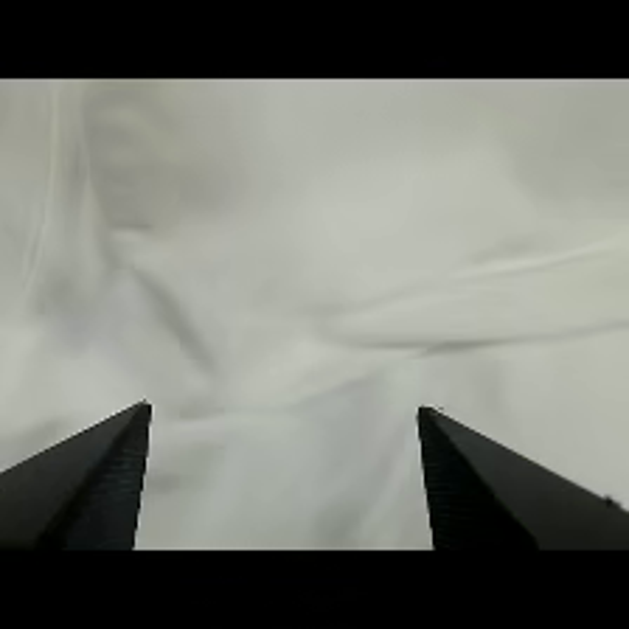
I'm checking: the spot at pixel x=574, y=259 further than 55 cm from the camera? No.
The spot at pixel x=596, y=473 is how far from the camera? 32.9 cm.
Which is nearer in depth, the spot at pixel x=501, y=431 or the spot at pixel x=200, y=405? The spot at pixel x=200, y=405.
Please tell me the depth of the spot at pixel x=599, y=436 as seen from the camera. 31.3 cm.
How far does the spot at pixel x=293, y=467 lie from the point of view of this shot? 25.6 cm.
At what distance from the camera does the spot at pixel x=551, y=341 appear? 26.9 cm.
